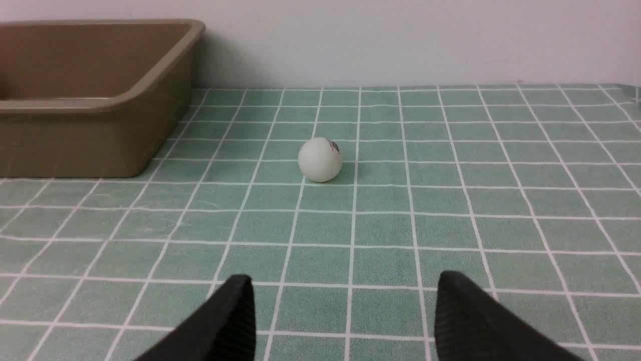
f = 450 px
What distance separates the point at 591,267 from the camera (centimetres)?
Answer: ~32.3 cm
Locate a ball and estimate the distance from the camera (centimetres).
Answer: 320,160, 40.1 cm
